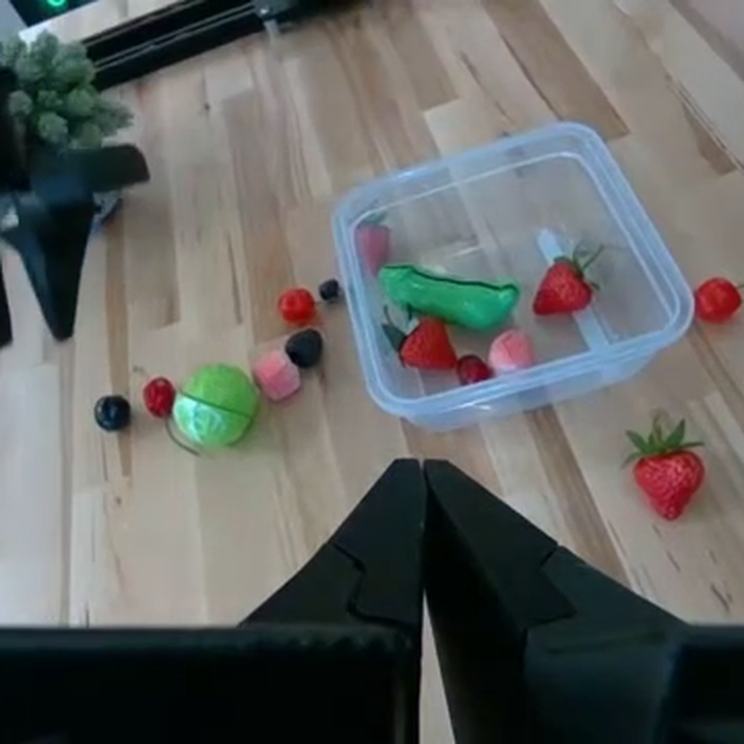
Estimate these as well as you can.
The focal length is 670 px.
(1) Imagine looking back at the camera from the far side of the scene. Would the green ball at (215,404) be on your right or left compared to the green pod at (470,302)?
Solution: right
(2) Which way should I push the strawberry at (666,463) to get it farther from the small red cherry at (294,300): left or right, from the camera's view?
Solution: right
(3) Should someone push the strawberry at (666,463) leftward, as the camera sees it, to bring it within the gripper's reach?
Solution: yes
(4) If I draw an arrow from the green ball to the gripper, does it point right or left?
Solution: right
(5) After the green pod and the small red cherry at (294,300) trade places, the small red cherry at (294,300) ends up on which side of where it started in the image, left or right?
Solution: right
